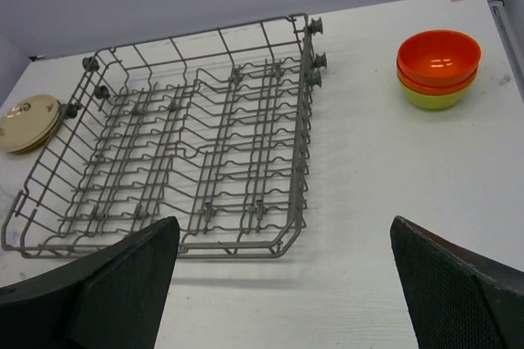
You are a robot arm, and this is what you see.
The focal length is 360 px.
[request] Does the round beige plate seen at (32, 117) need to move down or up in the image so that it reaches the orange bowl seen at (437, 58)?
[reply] Up
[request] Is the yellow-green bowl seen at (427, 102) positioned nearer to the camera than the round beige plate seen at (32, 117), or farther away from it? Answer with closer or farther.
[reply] Closer
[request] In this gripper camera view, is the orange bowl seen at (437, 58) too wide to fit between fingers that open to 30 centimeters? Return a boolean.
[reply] False
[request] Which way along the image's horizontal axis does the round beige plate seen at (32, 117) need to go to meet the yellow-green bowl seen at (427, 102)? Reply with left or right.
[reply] Right
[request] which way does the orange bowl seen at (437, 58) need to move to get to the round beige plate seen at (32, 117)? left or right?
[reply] Left
